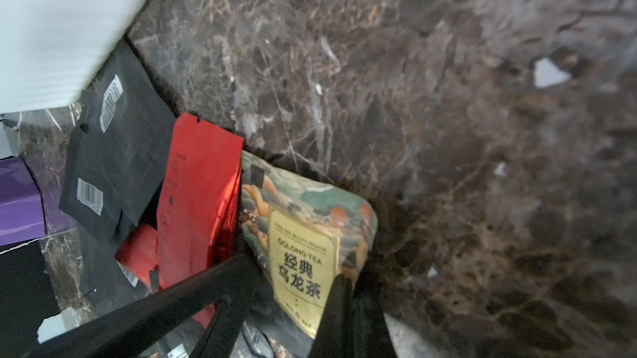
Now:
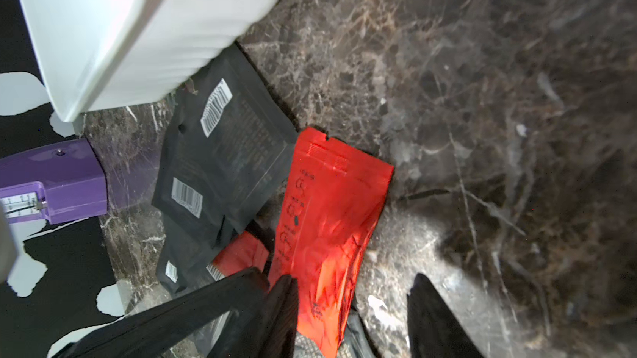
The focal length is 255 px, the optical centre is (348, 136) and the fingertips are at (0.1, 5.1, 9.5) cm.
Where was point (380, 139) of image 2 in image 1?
[234, 115]
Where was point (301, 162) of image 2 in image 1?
[176, 145]
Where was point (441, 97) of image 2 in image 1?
[267, 68]
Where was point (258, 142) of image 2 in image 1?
[143, 131]
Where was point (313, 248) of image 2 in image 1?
[185, 226]
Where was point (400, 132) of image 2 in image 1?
[246, 105]
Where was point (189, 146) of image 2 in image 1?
[90, 144]
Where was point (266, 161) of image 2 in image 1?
[151, 149]
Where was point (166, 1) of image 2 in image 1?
out of view
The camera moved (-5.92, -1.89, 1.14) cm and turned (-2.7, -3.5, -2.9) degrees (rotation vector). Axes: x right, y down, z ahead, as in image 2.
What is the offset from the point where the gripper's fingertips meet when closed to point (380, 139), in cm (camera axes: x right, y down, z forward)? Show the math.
Match in image 1: (234, 115)
Lens distortion: small
Corrected for the turn = (234, 115) rotated by (2.7, 3.5, 2.9) degrees = (253, 98)
Shift in x = 253 - 380 = -127 px
Pixels from centre = 253 - 348 = -95 px
Depth = (focal length · move right - pixels from centre · move ahead) / shift = (255 · (-5.92) - (-95) · 1.14) / (-127) = (-1509.6 - (-108.3)) / (-127) = -1401.3 / (-127) = 11.0 cm
Right of the camera = (x - centre x) · depth / focal length = (380 - 348) · 11.0 / 255 = 1.4 cm
Down from the camera = (y - centre y) · depth / focal length = (139 - 136) · 11.0 / 255 = 0.1 cm
Offset = (right, down, depth) - fingertips = (1.4, 0.1, 11.0) - (0.1, 5.1, 9.5) = (1.3, -5.0, 1.5) cm
Is that point where the fingertips would close? no
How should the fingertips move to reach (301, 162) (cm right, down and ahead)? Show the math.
Match in image 1: (176, 145)
Lens distortion: small
Corrected for the turn = (176, 145) rotated by (2.7, 3.5, 2.9) degrees = (198, 125)
Shift in x = 198 - 301 = -103 px
Pixels from centre = 198 - 348 = -150 px
Depth = (focal length · move right - pixels from centre · move ahead) / shift = (255 · (-5.92) - (-150) · 1.14) / (-103) = (-1509.6 - (-171)) / (-103) = -1338.6 / (-103) = 13.0 cm
Right of the camera = (x - centre x) · depth / focal length = (301 - 348) · 13.0 / 255 = -2.4 cm
Down from the camera = (y - centre y) · depth / focal length = (162 - 136) · 13.0 / 255 = 1.3 cm
Offset = (right, down, depth) - fingertips = (-2.4, 1.3, 13.0) - (0.1, 5.1, 9.5) = (-2.5, -3.8, 3.5) cm
Is that point where the fingertips would close? no
